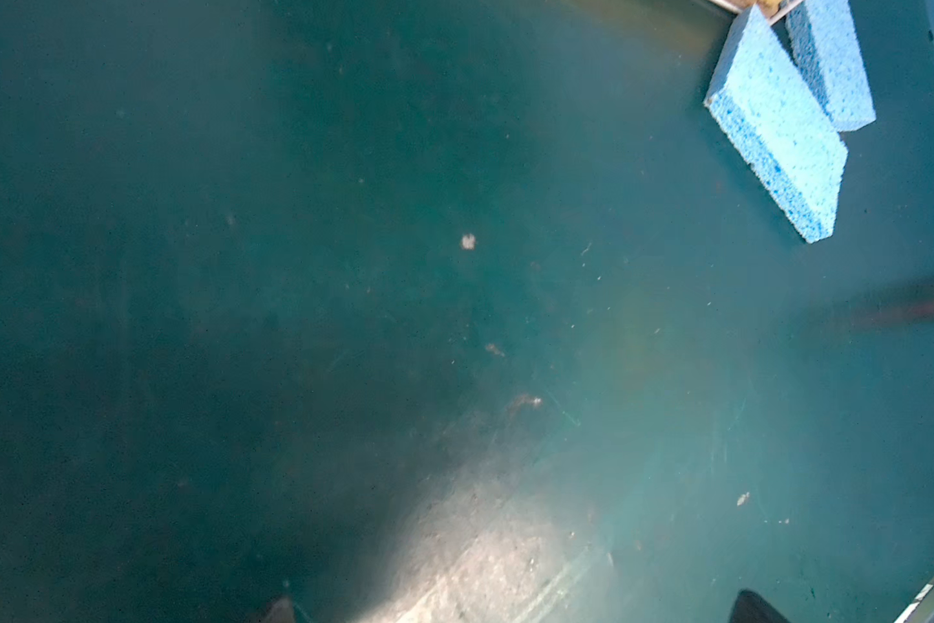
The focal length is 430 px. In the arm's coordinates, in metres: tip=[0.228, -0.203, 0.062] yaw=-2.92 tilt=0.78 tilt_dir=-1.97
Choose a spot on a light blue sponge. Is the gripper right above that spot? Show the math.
Light blue sponge: pixel (763, 105)
Where the gripper would land: (424, 554)
Gap right in the picture ≈ 0.188 m
Gap up in the picture ≈ 0.206 m
Picture right, in the arm's axes = (cos(yaw), sin(yaw)) = (cos(-2.92), sin(-2.92)) = (-0.976, -0.220)
Picture up, in the arm's axes = (-sin(yaw), cos(yaw)) = (0.220, -0.976)
Move = gap right * picture right + gap up * picture up = 0.188 * (-0.976, -0.220) + 0.206 * (0.220, -0.976) = (-0.138, -0.242) m
Goal = tip + move = (0.228, -0.203) + (-0.138, -0.242) = (0.090, -0.445) m
Distance to move = sqrt((-0.138)^2 + (-0.242)^2) = 0.279 m
Lined up (within 0.02 m)? 0.279 >= 0.02, so no
